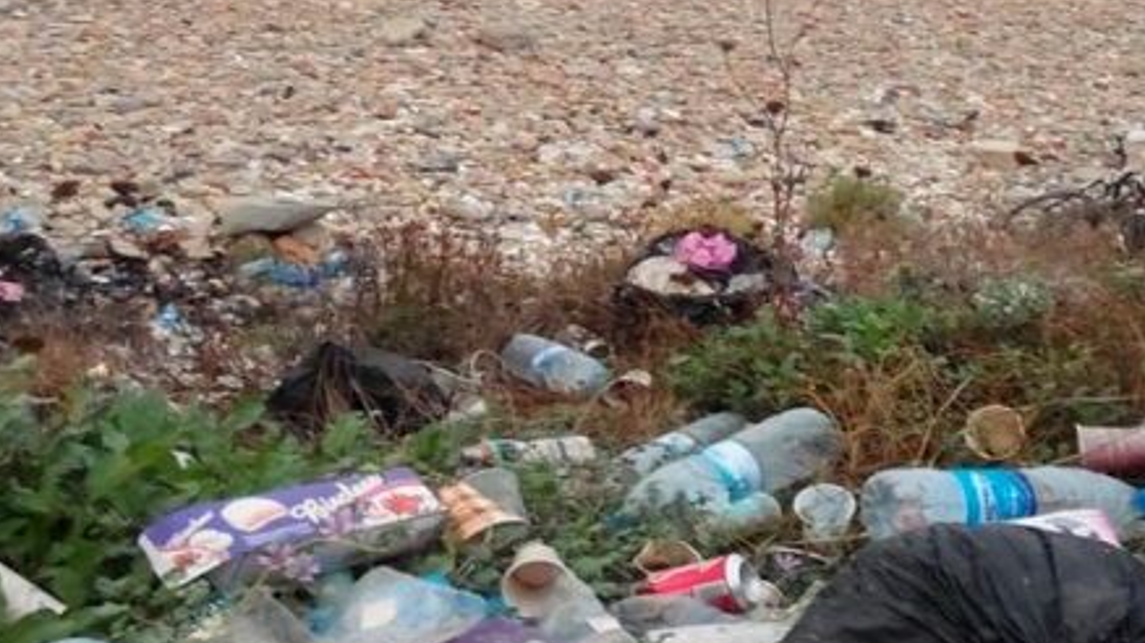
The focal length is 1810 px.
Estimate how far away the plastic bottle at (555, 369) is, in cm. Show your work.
Opposite edges: (501, 349), (608, 387)
Physical size ≈ 36.2 cm
Size in the image = √((608 - 501)² + (387 - 349)²) = 114 px
Distance from the camera = focal length × physical size / size in the image = 1810 × 36.2 / 114 = 574.8 cm
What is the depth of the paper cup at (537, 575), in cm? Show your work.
Opposite edges: (517, 549), (561, 609)
Physical size ≈ 16.0 cm
Size in the image = √((561 - 517)² + (609 - 549)²) = 74 px
Distance from the camera = focal length × physical size / size in the image = 1810 × 16.0 / 74 = 391.4 cm
